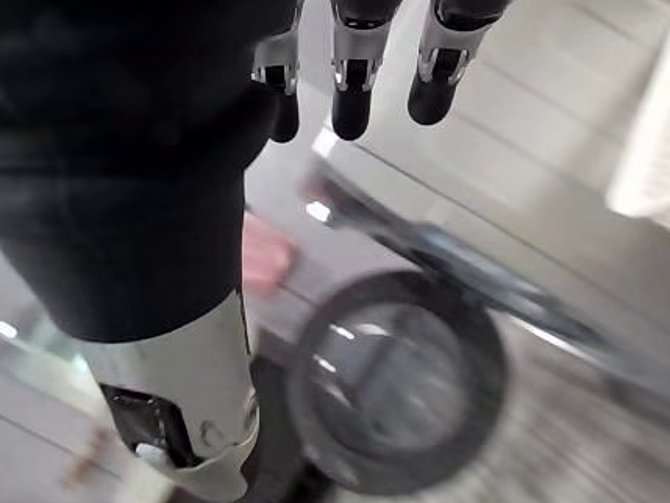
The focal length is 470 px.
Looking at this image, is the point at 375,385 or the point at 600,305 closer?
the point at 600,305

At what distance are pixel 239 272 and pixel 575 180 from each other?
483 mm

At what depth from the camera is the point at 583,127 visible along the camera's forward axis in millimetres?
490

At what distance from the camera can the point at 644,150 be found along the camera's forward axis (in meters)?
0.443

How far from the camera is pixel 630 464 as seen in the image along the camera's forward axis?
90.1 centimetres

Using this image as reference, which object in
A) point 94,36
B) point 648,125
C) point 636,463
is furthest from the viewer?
point 636,463

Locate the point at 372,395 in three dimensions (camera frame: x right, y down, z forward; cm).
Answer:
(6.8, 27.0, 90.2)

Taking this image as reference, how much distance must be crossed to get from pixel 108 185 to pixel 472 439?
0.954m

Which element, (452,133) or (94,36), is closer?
(94,36)

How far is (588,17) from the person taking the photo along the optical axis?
493mm

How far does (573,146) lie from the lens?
48.9cm

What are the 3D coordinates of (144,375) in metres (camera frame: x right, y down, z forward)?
(-0.033, 0.022, 0.081)

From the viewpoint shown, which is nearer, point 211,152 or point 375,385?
point 211,152

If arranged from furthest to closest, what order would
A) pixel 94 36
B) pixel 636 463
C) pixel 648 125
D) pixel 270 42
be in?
1. pixel 636 463
2. pixel 648 125
3. pixel 270 42
4. pixel 94 36

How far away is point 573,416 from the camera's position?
0.927m

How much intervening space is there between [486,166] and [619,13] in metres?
0.205

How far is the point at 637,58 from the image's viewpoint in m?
0.493

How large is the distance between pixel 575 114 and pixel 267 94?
504 mm

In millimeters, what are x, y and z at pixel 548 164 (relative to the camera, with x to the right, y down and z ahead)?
(211, -87, 488)

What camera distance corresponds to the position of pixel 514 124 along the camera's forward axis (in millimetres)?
487

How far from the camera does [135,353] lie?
77mm

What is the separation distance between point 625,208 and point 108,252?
0.466 meters

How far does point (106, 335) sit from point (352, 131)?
0.411ft
